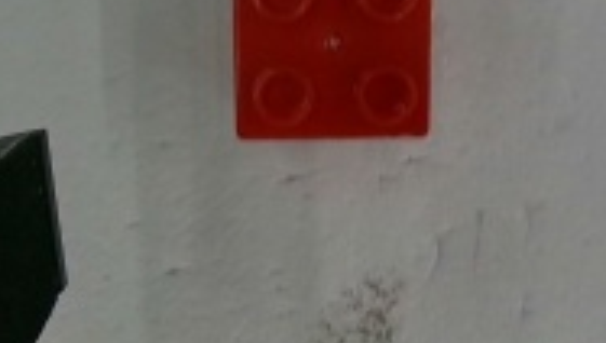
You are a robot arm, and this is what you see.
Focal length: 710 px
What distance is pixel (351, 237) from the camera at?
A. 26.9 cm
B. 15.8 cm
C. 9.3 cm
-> B. 15.8 cm
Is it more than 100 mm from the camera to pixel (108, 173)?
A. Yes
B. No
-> A. Yes
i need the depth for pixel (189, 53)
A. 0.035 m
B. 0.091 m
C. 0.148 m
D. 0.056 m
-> C. 0.148 m
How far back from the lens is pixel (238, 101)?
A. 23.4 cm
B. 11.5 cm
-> B. 11.5 cm
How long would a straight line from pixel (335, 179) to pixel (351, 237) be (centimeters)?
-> 1.4 cm
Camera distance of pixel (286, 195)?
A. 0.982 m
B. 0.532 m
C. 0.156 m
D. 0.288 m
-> C. 0.156 m
